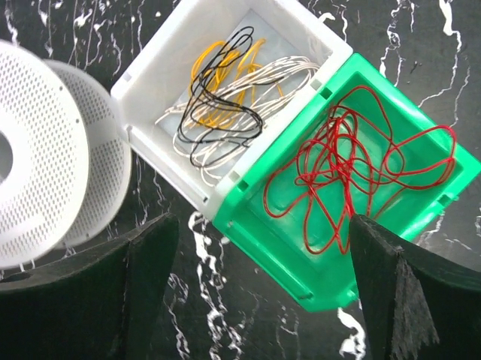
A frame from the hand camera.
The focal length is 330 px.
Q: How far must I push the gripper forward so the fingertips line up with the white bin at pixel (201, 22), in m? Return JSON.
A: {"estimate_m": 0.180}
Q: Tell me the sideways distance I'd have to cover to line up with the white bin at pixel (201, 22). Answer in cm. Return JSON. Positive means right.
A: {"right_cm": -5.0}
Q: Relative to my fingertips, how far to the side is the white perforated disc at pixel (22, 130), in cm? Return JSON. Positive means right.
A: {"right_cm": -20.7}
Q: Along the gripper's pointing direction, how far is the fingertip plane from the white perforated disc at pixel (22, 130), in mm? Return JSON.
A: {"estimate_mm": 129}
